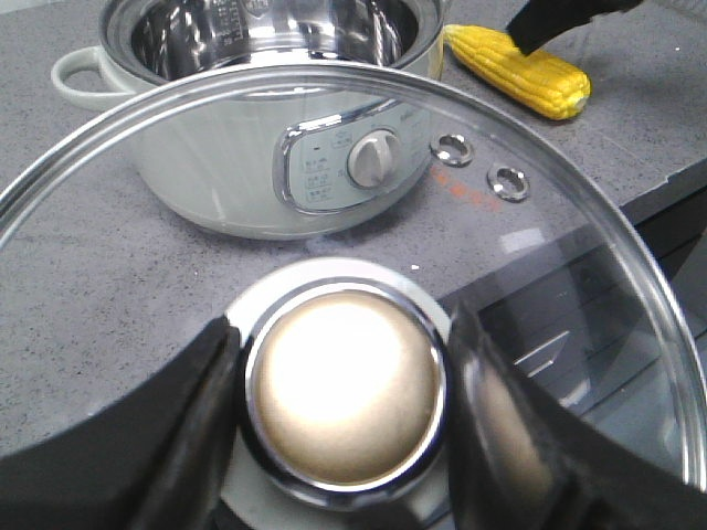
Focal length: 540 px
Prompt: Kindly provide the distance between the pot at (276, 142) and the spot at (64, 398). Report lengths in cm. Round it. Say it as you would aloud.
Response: Twenty centimetres.

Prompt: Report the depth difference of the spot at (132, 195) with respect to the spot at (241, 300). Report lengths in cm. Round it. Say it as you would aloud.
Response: Thirty-four centimetres.

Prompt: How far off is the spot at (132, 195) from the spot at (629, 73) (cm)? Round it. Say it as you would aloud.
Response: Fifty-two centimetres.

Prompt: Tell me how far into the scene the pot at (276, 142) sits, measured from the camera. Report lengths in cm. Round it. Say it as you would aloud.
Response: Thirty-three centimetres.

